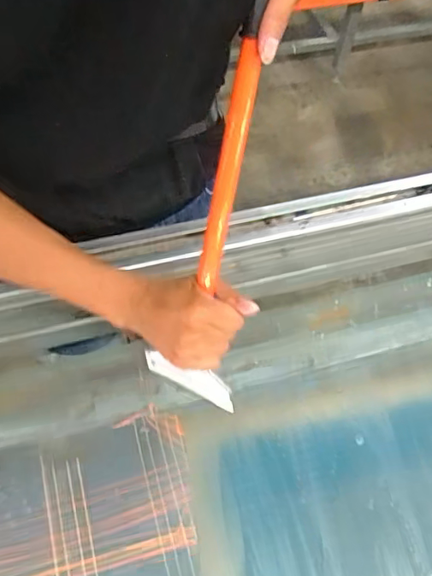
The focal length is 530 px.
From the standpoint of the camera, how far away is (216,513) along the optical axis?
488mm

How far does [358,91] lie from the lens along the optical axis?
1.931 metres

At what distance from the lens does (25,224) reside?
1.526 ft

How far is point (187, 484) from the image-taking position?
0.498m

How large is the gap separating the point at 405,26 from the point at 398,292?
2.004 metres

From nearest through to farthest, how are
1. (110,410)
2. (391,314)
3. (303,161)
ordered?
(110,410)
(391,314)
(303,161)

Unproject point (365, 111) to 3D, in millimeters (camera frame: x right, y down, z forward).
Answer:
(536, -631, 1908)

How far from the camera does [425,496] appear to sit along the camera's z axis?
1.650 feet

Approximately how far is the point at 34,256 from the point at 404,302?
0.415 m

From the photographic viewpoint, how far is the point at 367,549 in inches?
18.81

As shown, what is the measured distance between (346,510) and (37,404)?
325 mm

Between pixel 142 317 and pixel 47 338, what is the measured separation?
0.208m

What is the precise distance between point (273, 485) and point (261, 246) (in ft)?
0.935

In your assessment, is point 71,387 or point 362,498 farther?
point 71,387

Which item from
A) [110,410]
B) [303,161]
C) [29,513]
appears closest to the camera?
[29,513]

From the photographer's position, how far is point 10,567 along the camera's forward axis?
0.451 meters

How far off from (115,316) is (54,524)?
0.199 metres

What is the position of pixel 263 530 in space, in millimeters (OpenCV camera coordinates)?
(45, 226, 482)

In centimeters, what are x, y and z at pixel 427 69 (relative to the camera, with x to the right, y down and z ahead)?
(82.7, -85.3, 209.1)

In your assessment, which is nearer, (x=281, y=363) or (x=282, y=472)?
(x=282, y=472)

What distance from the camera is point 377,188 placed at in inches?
27.84

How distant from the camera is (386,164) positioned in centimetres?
179.6

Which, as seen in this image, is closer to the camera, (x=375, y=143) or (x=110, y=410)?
(x=110, y=410)
